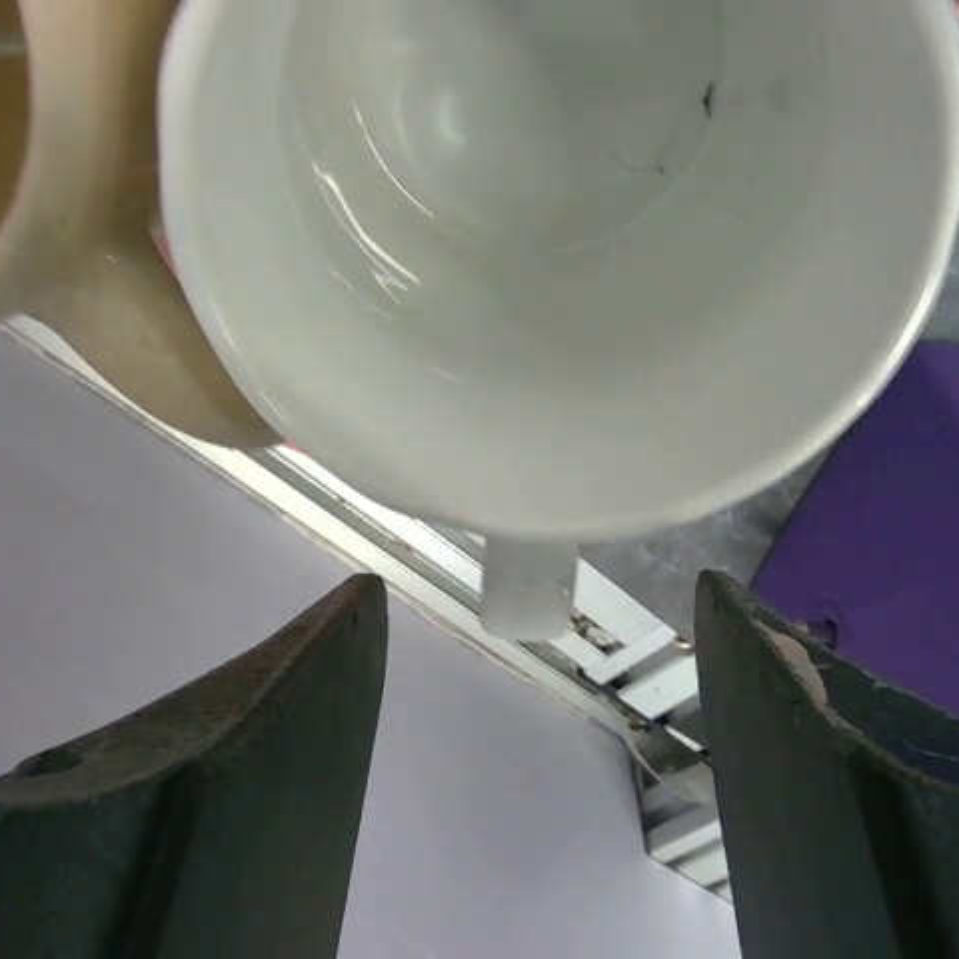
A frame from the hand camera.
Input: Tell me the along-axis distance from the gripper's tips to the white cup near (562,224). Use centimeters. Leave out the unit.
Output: 7.7
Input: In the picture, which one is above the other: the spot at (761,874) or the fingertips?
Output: the fingertips
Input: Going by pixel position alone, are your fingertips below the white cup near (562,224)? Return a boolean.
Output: true
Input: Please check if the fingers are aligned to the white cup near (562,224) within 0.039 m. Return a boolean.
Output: true
